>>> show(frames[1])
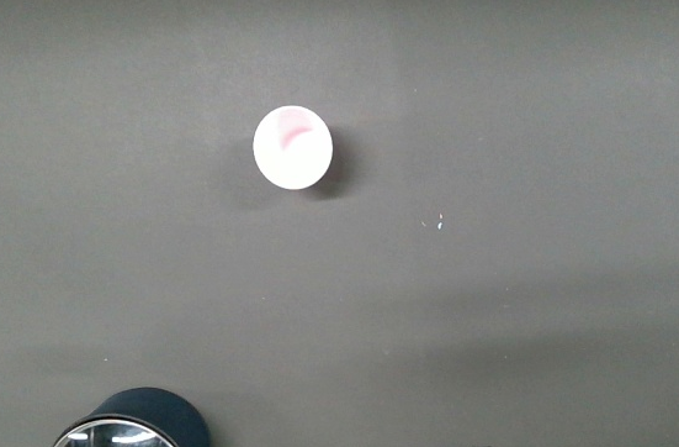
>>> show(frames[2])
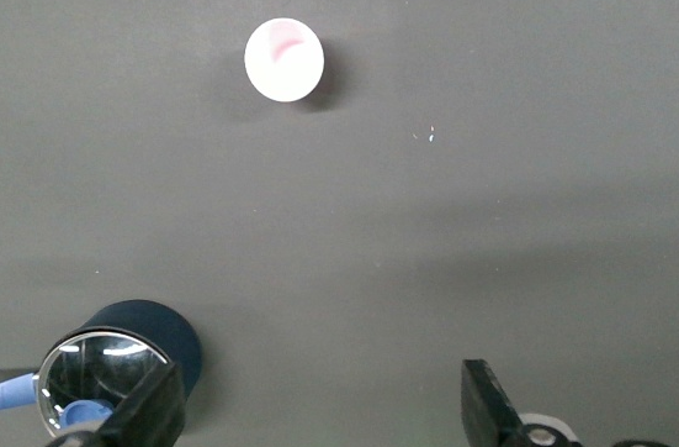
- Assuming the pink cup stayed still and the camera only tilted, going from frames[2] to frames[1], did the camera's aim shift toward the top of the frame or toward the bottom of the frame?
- Toward the top of the frame.
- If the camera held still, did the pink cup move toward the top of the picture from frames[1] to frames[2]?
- Yes.
